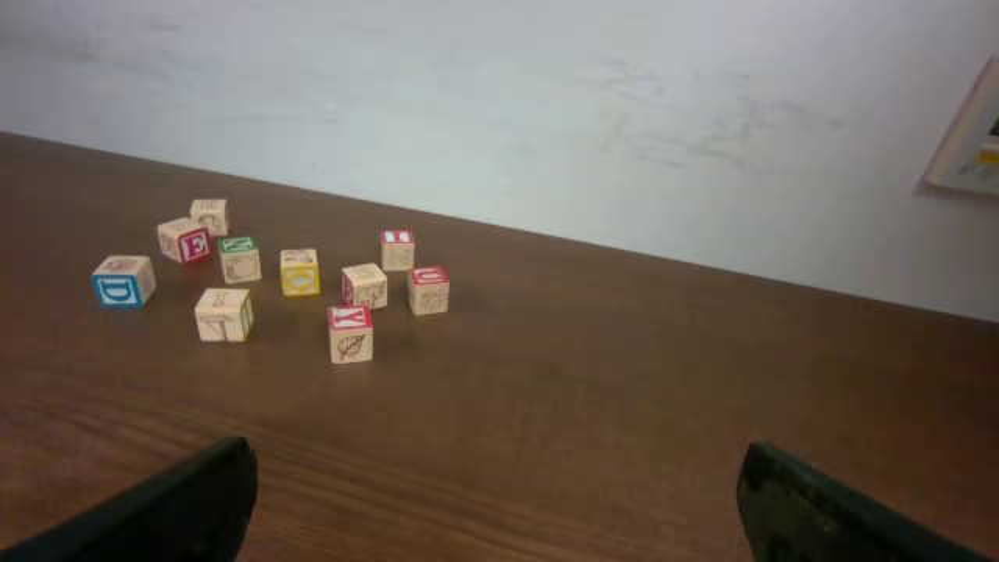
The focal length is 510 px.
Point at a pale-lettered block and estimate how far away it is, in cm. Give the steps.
Pixel: (223, 309)
Opposite edges: (224, 289), (224, 341)
Span in pixels = 341 - 289 = 52 px
Actual span ≈ 3.8 cm
Depth = focal length · actual span / span in pixels = 510 · 3.8 / 52 = 37.3 cm
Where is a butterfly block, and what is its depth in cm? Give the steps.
Pixel: (351, 325)
Opposite edges: (349, 308), (352, 361)
Span in pixels = √((352 - 349)² + (361 - 308)²) = 53 px
Actual span ≈ 4.0 cm
Depth = focal length · actual span / span in pixels = 510 · 4.0 / 53 = 38.5 cm
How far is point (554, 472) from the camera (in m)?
0.31
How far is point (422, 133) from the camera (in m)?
0.60
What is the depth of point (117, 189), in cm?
58.9
